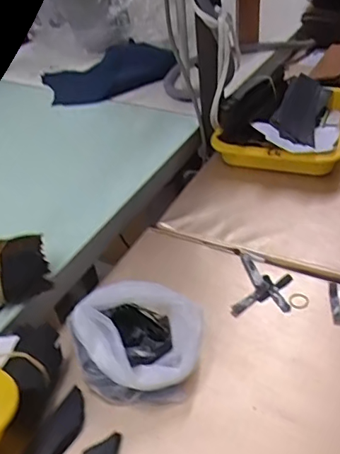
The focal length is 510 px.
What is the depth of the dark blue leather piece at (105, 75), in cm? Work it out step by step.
Edges: (52, 100), (174, 55)
True size ≈ 25.3 cm
Size in pixels = sqrt((174 - 52)^2 + (100 - 55)^2) = 130 px
Distance = focal length * true size / size in pixels = 510 * 25.3 / 130 = 99.3 cm
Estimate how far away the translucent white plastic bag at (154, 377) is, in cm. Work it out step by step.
Edges: (69, 325), (203, 325)
True size ≈ 13.0 cm
Size in pixels = 203 - 69 = 134 px
Distance = focal length * true size / size in pixels = 510 * 13.0 / 134 = 49.5 cm
